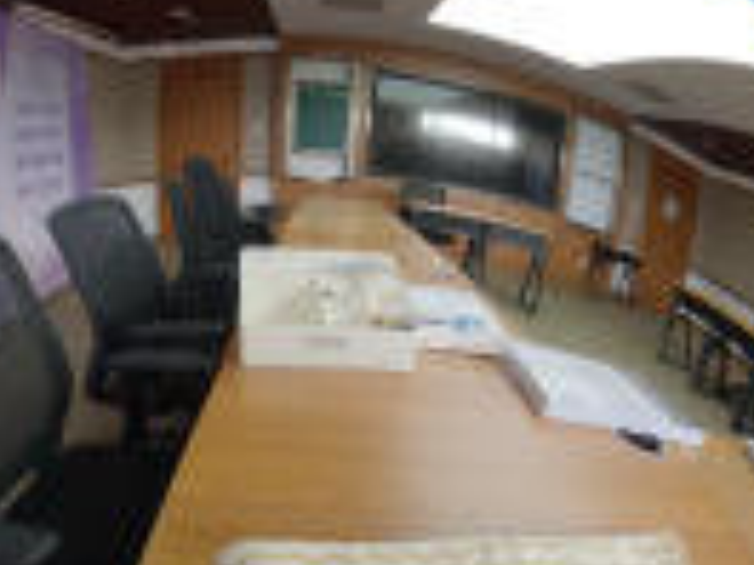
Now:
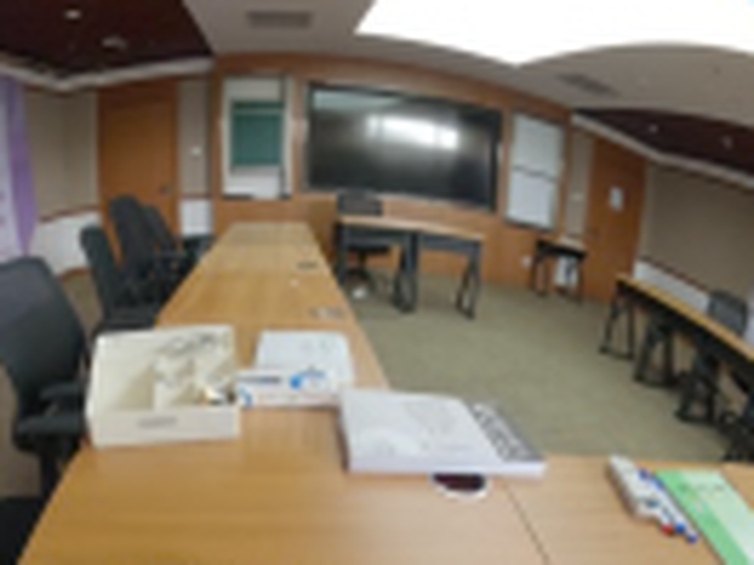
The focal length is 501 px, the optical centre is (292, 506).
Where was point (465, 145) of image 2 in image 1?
[521, 145]
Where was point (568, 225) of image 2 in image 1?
[624, 231]
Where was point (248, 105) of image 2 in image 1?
[314, 87]
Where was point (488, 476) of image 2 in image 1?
[663, 439]
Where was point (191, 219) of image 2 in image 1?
[250, 196]
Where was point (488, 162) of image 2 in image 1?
[549, 162]
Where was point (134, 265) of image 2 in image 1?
[207, 225]
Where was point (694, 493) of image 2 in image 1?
out of view
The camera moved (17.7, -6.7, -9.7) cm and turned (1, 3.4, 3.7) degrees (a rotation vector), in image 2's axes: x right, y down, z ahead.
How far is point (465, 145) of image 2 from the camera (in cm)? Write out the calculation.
In image 1: (521, 145)
Lens distortion: too large to triangulate
Depth by eye ≈ 428.0 cm
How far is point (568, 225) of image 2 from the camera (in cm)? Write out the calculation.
In image 1: (624, 231)
Lens distortion: too large to triangulate
Depth by eye ≈ 490.8 cm
